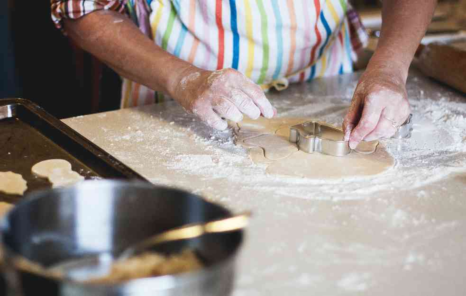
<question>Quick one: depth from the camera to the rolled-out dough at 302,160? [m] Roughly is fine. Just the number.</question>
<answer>1.06</answer>
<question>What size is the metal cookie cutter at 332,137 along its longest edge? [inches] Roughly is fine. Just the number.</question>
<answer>7</answer>
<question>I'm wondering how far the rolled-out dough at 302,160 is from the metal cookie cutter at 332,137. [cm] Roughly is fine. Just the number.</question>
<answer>7</answer>
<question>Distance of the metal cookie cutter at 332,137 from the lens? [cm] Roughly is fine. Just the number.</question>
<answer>111</answer>
